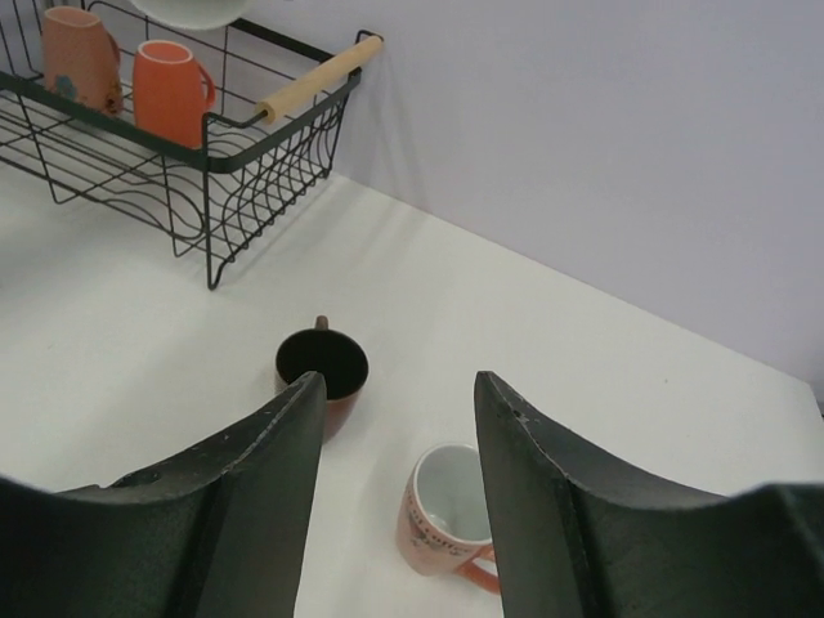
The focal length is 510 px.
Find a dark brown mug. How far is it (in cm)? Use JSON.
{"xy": [322, 350], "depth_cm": 39.3}
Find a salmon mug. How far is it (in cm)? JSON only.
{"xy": [447, 546], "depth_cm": 30.2}
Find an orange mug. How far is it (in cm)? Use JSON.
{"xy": [173, 102], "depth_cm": 57.6}
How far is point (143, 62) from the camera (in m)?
0.55
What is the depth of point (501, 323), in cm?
57.9
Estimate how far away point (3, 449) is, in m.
0.34
